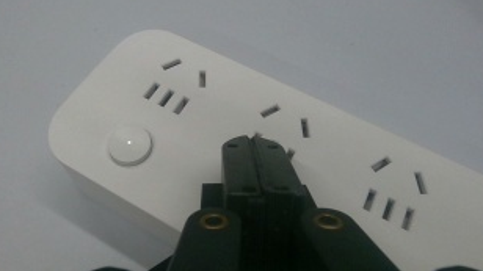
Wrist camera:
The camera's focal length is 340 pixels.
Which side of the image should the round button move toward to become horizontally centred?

right

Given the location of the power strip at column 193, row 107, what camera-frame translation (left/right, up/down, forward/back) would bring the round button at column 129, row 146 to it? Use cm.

right: 2.1 cm / up: 1.4 cm / forward: 1.0 cm

